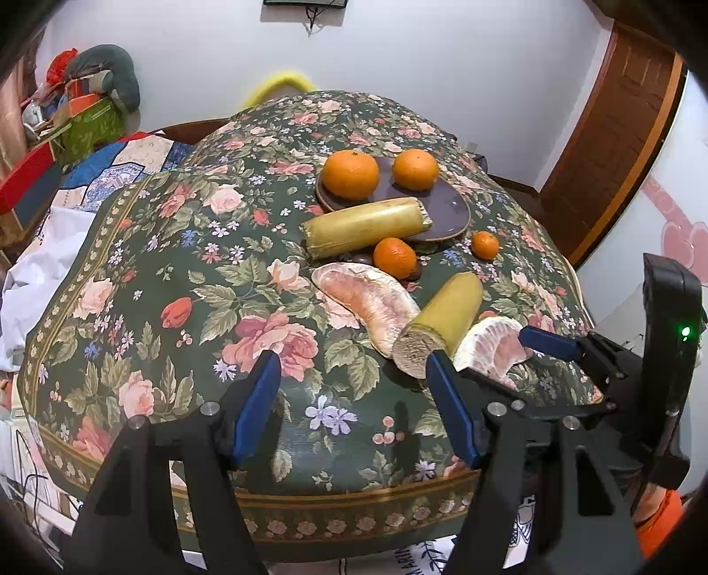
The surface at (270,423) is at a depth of one hundred thirty-seven millimetres.
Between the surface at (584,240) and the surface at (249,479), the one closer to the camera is the surface at (249,479).
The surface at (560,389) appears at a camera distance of one hundred eighty-seven millimetres.
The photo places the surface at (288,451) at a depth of one hundred twenty-nine millimetres.
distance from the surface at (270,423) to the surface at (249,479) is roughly thirty-seven millimetres
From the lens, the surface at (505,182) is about one thousand nine hundred fourteen millimetres away.
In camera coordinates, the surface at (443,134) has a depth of six hundred twenty-five millimetres.
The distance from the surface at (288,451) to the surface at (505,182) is two thousand four hundred six millimetres.
